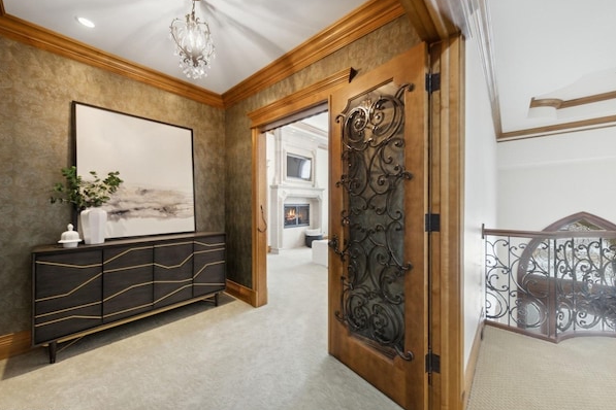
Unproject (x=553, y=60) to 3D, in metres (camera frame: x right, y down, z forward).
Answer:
(2.56, -1.51, 2.80)

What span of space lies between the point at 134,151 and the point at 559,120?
653 centimetres

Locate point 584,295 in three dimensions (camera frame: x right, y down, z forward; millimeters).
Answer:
(2917, 953, 2838)

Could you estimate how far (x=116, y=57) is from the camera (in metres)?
2.78

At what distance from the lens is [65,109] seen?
2.56 m

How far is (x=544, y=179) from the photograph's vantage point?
5.26 metres

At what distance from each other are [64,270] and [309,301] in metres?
2.47

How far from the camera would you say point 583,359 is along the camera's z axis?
228cm

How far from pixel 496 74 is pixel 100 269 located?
4538 millimetres

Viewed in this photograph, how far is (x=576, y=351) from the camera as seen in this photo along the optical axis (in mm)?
2383

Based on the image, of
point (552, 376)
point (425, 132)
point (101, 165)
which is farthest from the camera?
point (101, 165)

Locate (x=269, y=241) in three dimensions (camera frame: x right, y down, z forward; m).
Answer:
(-0.99, 0.96, 7.10)

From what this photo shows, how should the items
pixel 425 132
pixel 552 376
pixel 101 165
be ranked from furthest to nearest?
pixel 101 165 → pixel 552 376 → pixel 425 132

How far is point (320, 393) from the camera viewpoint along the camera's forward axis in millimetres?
1885

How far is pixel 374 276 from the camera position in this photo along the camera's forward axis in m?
1.98

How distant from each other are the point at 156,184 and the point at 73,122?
0.92m

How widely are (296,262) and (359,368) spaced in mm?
3812

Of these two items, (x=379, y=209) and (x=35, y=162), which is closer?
(x=379, y=209)

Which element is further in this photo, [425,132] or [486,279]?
[486,279]

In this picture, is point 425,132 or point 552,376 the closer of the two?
point 425,132

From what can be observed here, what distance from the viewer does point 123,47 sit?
2.66 meters

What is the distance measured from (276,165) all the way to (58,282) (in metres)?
5.25

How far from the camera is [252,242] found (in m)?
3.31
